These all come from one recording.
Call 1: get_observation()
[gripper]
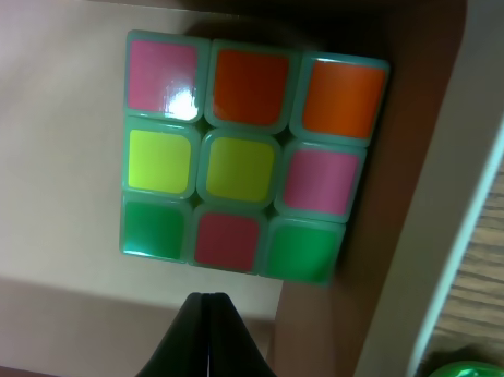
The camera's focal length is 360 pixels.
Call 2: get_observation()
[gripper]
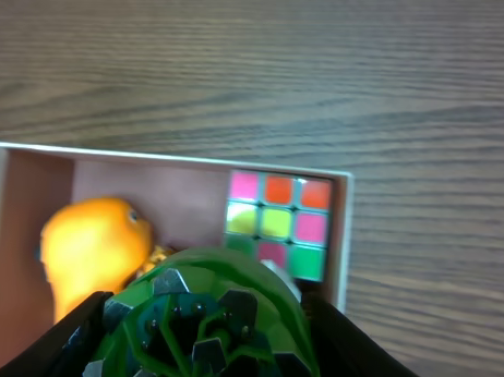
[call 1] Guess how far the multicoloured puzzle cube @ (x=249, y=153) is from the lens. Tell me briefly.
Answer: Around 3.1 in.
